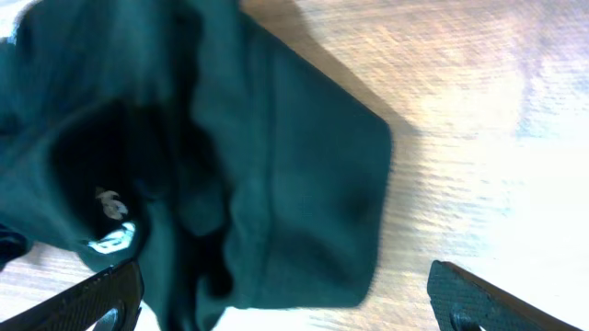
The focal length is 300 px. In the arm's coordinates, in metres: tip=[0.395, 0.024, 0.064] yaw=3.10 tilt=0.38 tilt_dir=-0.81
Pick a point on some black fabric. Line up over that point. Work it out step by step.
Black fabric: pixel (168, 110)
Where the gripper would land: (317, 226)
Gap right in the image ≈ -0.071 m
Gap up in the image ≈ 0.052 m
Image right, in the arm's axes = (cos(yaw), sin(yaw)) = (cos(3.10), sin(3.10)) = (-0.999, 0.042)
Image up, in the arm's axes = (-sin(yaw), cos(yaw)) = (-0.042, -0.999)
Move = gap right × image right + gap up × image up = -0.071 × (-0.999, 0.042) + 0.052 × (-0.042, -0.999) = (0.069, -0.055) m
New position = tip + move = (0.395, 0.024) + (0.069, -0.055) = (0.464, -0.031) m
Distance to move = √(0.069² + (-0.055)²) = 0.088 m
Lined up to begin with (within 0.02 m)? 0.088 ≥ 0.02, so no
